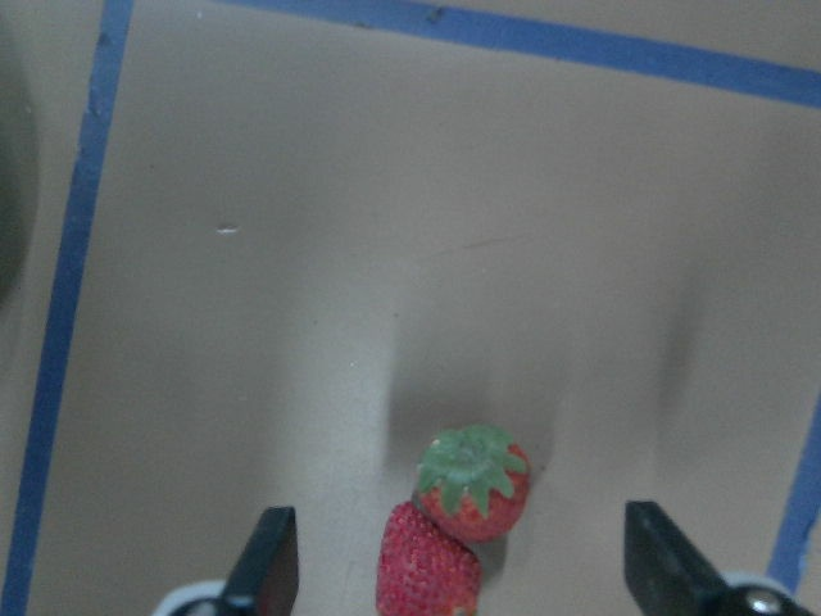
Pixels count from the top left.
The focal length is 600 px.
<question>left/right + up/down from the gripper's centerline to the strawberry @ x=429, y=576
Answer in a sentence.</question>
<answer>Lining the jaws up with the strawberry @ x=429, y=576 requires a translation of 0.8 cm left and 1.2 cm down.</answer>
